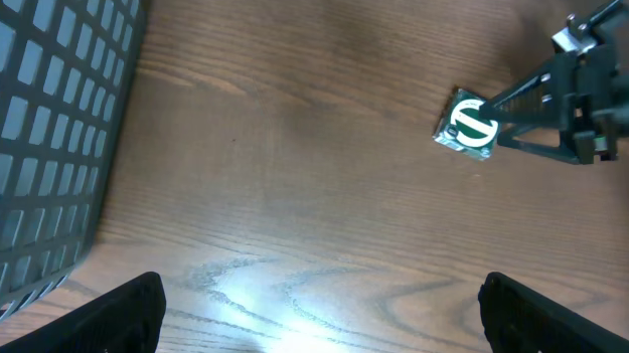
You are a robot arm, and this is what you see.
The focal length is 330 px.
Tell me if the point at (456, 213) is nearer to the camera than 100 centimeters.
yep

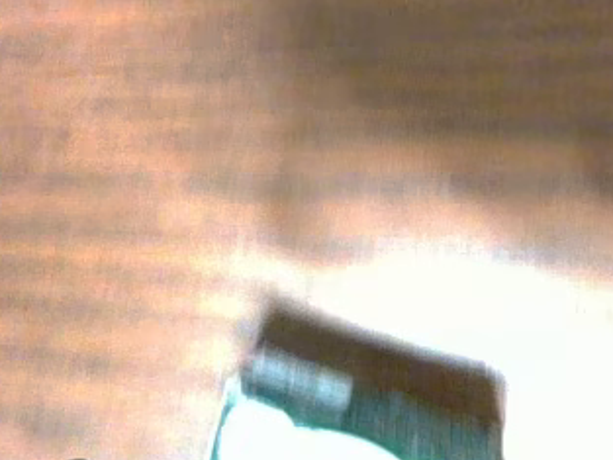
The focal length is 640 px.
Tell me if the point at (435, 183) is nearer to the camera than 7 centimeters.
nope

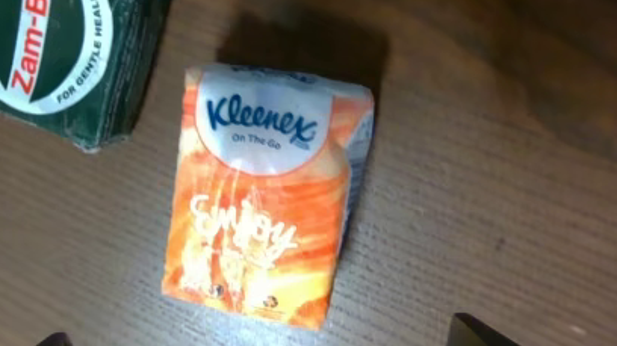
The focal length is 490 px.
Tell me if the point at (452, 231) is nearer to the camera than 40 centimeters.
yep

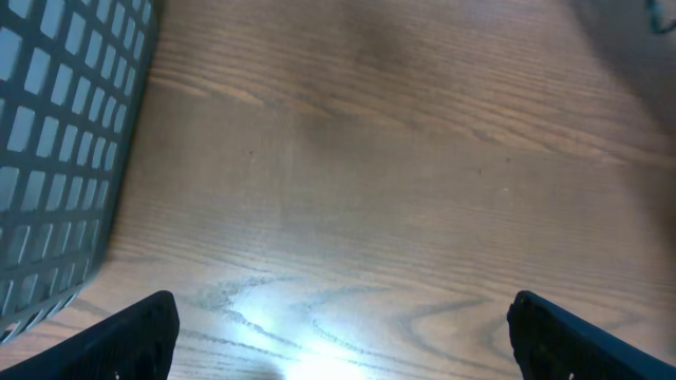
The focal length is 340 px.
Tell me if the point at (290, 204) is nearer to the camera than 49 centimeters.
yep

